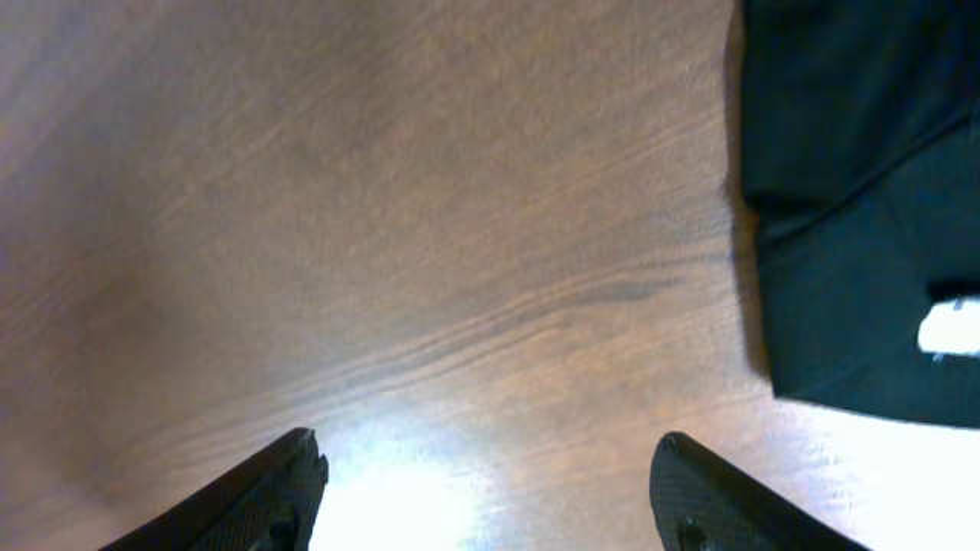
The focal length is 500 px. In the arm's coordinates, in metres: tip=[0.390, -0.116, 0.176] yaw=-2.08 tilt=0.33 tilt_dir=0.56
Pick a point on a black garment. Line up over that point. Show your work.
Black garment: pixel (862, 68)
Going straight down, the gripper lands at: (586, 250)
Gap right in the picture: about 0.107 m
Gap up in the picture: about 0.086 m
Picture right, in the arm's axes = (cos(yaw), sin(yaw)) = (cos(-2.08), sin(-2.08)) = (-0.487, -0.873)
Picture up, in the arm's axes = (-sin(yaw), cos(yaw)) = (0.873, -0.487)
Move = gap right * picture right + gap up * picture up = 0.107 * (-0.487, -0.873) + 0.086 * (0.873, -0.487) = (0.023, -0.135) m
Goal = tip + move = (0.390, -0.116) + (0.023, -0.135) = (0.413, -0.251) m
Distance to move = sqrt(0.023^2 + (-0.135)^2) = 0.137 m
Lined up already (within 0.02 m)? 0.137 >= 0.02, so no
